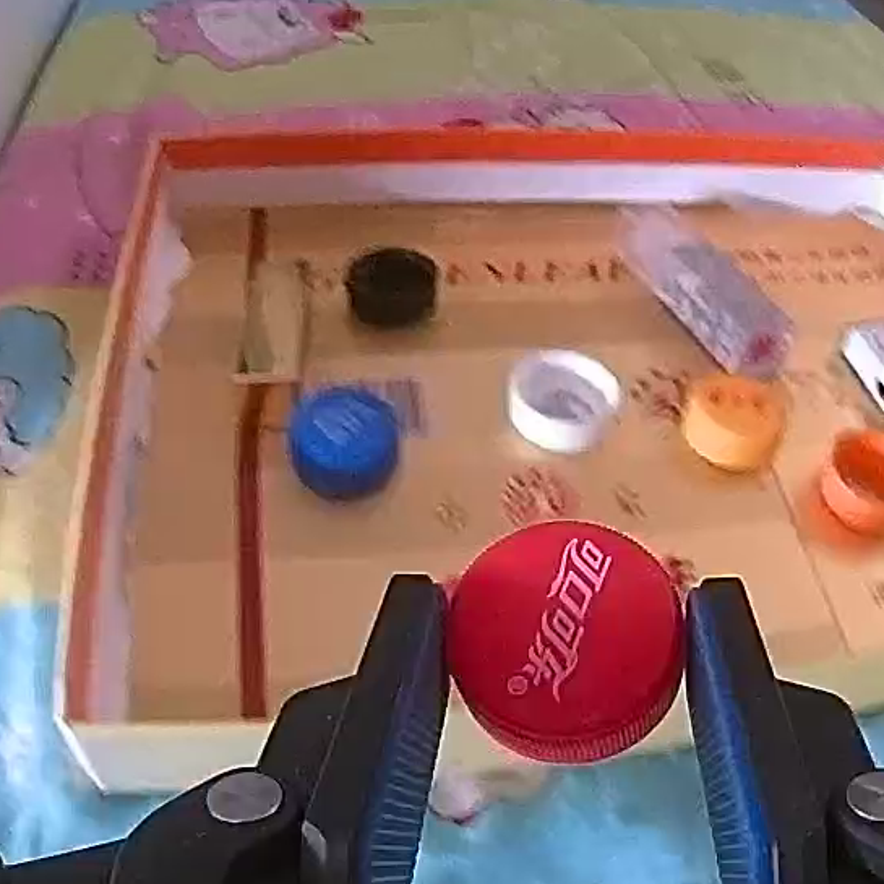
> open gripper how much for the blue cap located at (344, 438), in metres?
The blue cap located at (344, 438) measures 0.029 metres across.
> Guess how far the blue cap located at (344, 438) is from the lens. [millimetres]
The distance from the camera to the blue cap located at (344, 438) is 254 millimetres.
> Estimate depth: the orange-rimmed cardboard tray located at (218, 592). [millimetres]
The estimated depth of the orange-rimmed cardboard tray located at (218, 592) from the camera is 231 millimetres.
